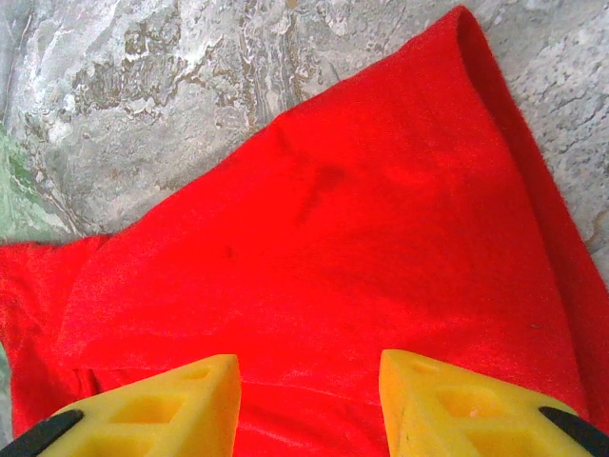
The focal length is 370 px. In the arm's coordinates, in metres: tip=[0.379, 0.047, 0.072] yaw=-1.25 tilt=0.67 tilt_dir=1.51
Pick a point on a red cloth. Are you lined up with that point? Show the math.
Red cloth: at (392, 216)
Going straight down, the gripper lands at: (390, 304)
Gap right in the image: about -0.001 m
Gap up in the image: about 0.032 m
Image right, in the arm's axes = (cos(yaw), sin(yaw)) = (cos(-1.25), sin(-1.25)) = (0.315, -0.949)
Image up, in the arm's axes = (-sin(yaw), cos(yaw)) = (0.949, 0.315)
Move = gap right * image right + gap up * image up = -0.001 * (0.315, -0.949) + 0.032 * (0.949, 0.315) = (0.030, 0.011) m
New position = tip + move = (0.379, 0.047) + (0.030, 0.011) = (0.409, 0.058) m
Distance to move = sqrt(0.030^2 + 0.011^2) = 0.032 m
Lined up (within 0.02 m)? 0.032 >= 0.02, so no
